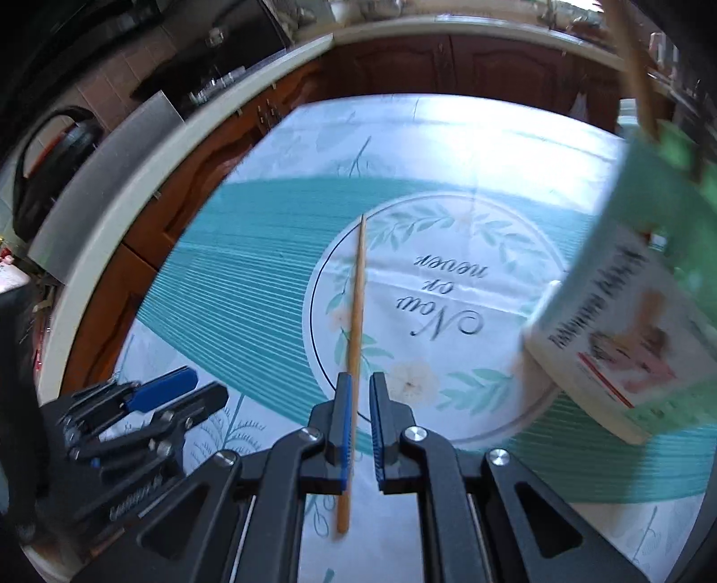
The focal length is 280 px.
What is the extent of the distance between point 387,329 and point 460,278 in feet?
0.203

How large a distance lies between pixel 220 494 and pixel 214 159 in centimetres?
53.2

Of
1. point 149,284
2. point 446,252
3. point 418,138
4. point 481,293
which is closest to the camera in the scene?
point 481,293

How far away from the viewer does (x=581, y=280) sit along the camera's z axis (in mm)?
83

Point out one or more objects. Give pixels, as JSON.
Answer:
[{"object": "blurred stick", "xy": [636, 67]}]

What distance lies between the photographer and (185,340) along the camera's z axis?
22.5 centimetres

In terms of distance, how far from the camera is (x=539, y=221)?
18.4cm

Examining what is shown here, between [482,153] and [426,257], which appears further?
[482,153]

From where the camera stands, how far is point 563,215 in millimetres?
180

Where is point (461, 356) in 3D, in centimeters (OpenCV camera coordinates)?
(6.1, 2.9, 15.7)

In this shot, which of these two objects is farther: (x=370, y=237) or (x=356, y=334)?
(x=370, y=237)

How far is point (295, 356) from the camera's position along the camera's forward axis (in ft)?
0.612

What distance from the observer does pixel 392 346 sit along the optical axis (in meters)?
0.172

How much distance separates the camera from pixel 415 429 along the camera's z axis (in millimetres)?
79

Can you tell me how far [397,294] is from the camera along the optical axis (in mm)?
187

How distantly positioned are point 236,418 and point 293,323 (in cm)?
8.4

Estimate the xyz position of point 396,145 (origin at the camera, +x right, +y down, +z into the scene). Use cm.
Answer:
(4.1, -18.7, 27.3)

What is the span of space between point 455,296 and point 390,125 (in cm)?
26.5
